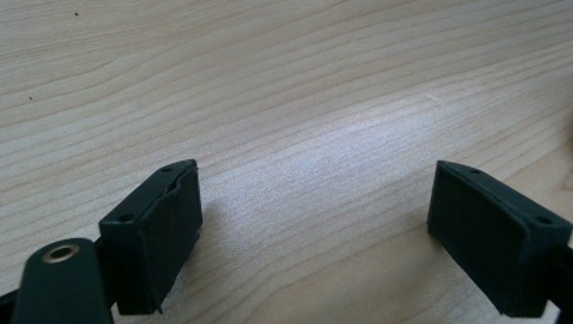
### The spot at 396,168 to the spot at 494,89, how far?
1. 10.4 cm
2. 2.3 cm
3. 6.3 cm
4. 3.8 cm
3

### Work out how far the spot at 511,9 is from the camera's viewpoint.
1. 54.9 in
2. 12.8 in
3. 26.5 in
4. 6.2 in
4

